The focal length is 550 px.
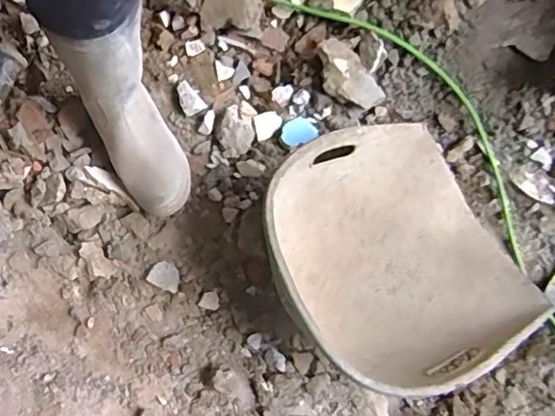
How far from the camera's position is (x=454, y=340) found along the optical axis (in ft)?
2.875

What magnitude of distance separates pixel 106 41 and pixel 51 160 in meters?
0.299

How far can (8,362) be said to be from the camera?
0.784m

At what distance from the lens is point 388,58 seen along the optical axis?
100.0cm

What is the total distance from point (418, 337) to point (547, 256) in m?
0.278

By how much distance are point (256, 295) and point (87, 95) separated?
410 mm

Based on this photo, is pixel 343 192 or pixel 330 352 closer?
pixel 330 352

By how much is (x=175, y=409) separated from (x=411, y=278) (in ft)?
1.396

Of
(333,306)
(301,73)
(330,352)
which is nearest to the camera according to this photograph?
(330,352)

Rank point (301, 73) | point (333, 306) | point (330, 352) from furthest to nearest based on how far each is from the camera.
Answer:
point (301, 73)
point (333, 306)
point (330, 352)

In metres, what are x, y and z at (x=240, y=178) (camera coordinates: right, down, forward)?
(-0.070, -0.051, 0.957)

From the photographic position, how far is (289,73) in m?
1.023

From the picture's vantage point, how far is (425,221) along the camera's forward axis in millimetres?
983

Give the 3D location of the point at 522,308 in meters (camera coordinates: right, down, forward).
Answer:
(0.348, 0.153, 0.920)

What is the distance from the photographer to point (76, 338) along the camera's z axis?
81.9cm

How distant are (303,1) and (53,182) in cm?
54.0

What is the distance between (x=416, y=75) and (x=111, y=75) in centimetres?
53.3

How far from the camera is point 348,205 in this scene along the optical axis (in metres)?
0.956

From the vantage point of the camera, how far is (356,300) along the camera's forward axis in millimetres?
915

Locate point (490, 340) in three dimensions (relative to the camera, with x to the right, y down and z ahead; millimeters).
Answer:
(293, 193, 879)

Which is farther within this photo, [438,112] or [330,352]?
[438,112]

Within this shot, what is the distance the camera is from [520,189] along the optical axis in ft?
3.376
